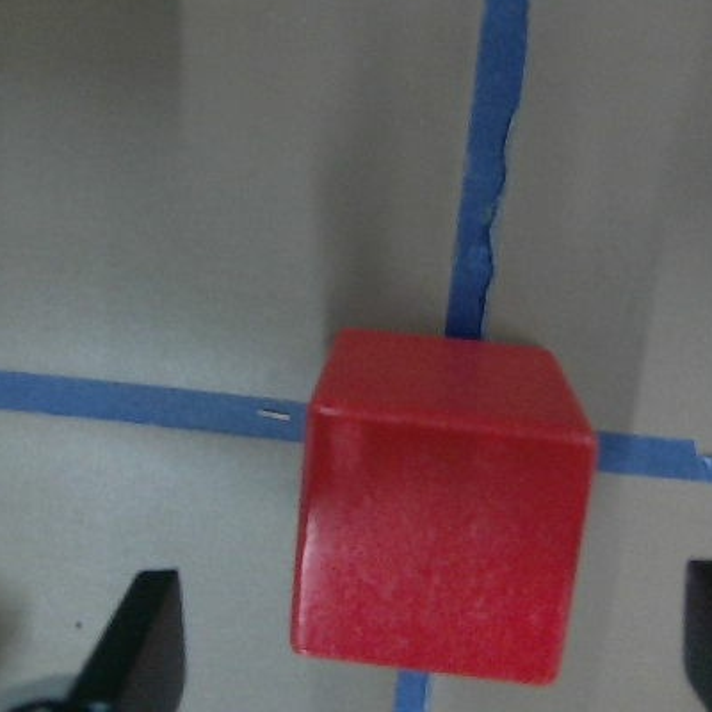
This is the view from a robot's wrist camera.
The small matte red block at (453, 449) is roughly 5 cm across.
